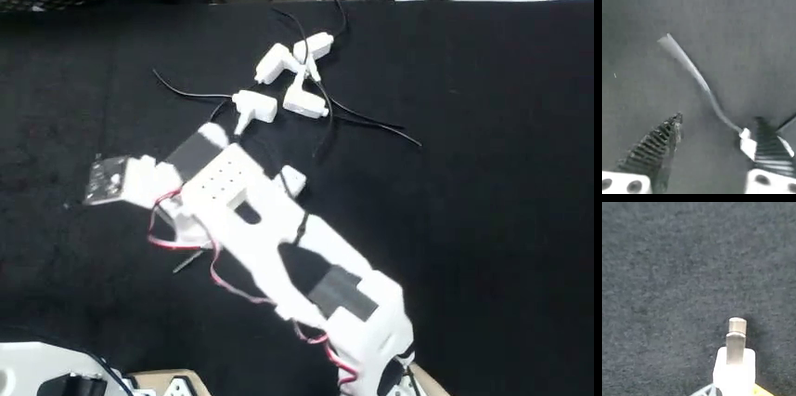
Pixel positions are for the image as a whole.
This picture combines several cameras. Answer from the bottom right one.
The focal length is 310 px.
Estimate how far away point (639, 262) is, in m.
0.115
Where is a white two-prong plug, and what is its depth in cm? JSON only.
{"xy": [733, 380], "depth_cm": 11.4}
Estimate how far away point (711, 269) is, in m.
0.116
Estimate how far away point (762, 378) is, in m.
0.136
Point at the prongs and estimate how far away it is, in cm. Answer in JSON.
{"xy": [736, 339], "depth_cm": 11.0}
